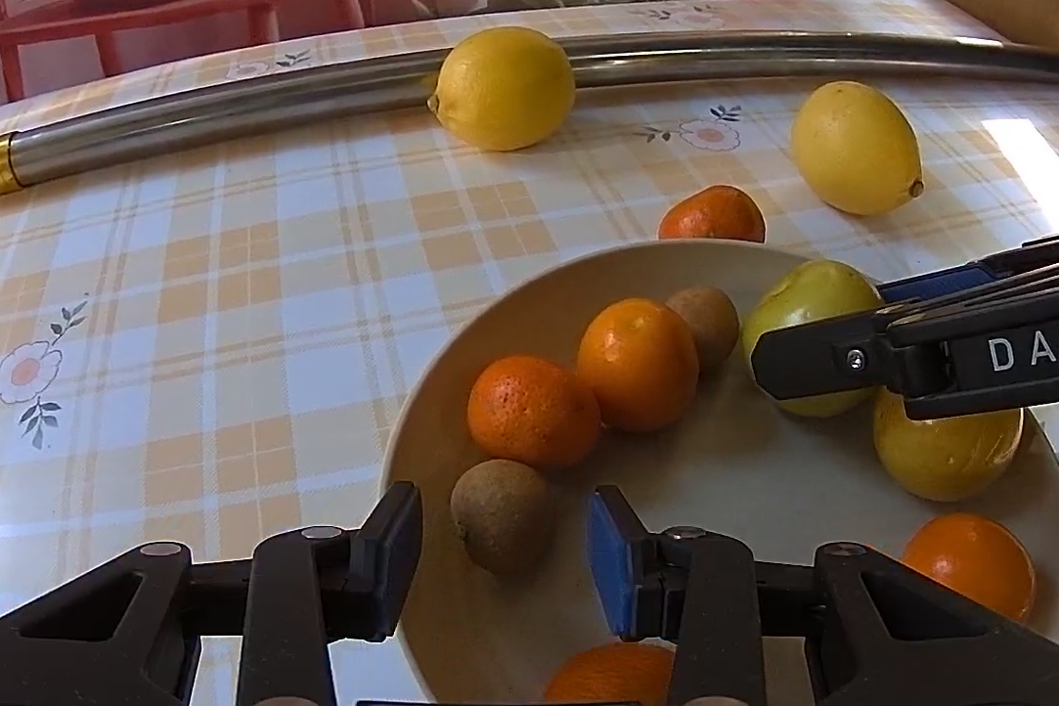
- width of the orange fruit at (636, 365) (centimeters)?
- Something like 3.2 centimeters.
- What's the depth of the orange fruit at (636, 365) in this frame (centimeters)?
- 19.1 centimeters from the camera.
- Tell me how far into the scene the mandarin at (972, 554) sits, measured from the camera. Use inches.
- Roughly 5.9 inches.
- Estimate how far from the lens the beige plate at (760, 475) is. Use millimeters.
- Roughly 202 millimeters.
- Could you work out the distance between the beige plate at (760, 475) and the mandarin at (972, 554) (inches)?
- Best guess: 2.7 inches.
